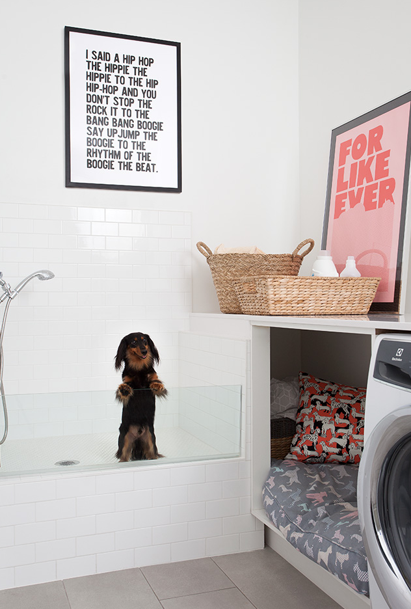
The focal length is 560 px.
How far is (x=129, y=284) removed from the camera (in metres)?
2.89

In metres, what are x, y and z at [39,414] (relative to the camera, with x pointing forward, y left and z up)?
(2.01, 0.59, -0.39)

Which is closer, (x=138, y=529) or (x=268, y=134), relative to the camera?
(x=138, y=529)

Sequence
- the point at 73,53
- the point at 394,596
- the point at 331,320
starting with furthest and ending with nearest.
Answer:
the point at 73,53 > the point at 331,320 > the point at 394,596

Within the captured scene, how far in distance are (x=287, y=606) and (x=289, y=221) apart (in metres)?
2.00

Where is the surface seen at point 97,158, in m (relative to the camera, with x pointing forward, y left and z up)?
(2.83, 0.54, 0.73)

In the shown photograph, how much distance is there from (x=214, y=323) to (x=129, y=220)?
712 mm

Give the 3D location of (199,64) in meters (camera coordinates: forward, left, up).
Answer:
(3.03, 0.03, 1.29)

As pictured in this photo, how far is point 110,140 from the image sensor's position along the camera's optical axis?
9.36 feet

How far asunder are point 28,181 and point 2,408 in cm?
123

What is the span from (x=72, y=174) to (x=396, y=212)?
60.6 inches

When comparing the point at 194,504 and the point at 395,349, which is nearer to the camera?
the point at 395,349

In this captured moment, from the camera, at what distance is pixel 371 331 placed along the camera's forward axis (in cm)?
148

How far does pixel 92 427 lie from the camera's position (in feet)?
6.78

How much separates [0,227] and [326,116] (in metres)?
1.73

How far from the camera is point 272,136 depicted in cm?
317

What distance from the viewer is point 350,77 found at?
8.85 feet

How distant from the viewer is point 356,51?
266 centimetres

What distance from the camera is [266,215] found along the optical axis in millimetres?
3154

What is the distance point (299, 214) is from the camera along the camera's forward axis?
3219 mm

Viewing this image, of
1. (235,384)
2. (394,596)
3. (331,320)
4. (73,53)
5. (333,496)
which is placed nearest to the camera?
(394,596)

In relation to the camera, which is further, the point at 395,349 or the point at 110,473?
the point at 110,473

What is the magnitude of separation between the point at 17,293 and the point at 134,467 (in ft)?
3.41
